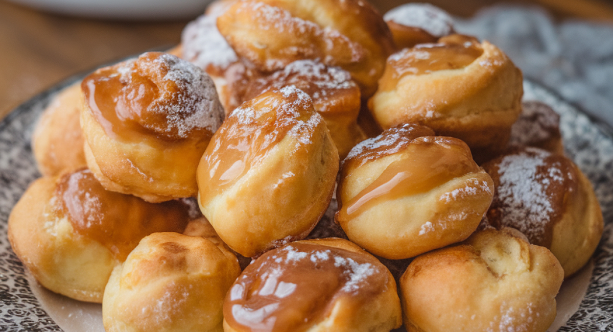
<question>I'm about to grab the cream puff at pixel (148,125). How wide is it? Round it.</question>
<answer>0.04 m</answer>
<question>I'm about to grab the golden fried pastry at pixel (83,231). How wide is it? Round it.</question>
<answer>0.06 m</answer>
<question>From the cream puff at pixel (148,125), how far is the golden fried pastry at pixel (83,231)? Round it.</question>
<answer>0.04 m</answer>
<question>What depth would a depth sensor at the camera report for the golden fried pastry at pixel (83,231)? Round it.</question>
<answer>0.22 m</answer>
